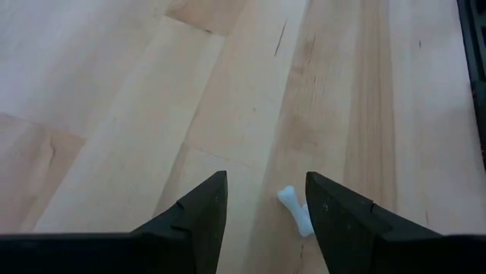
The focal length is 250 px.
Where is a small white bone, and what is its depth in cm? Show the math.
Location: (287, 195)
Edges: (284, 188), (311, 233)
Span in pixels = √((311 - 284)² + (233 - 188)²) = 52 px
Real span ≈ 2.5 cm
Depth = focal length · real span / span in pixels = 250 · 2.5 / 52 = 12.0 cm
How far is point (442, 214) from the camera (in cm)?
14.1
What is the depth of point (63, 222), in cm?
10.5
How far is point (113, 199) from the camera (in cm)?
11.2
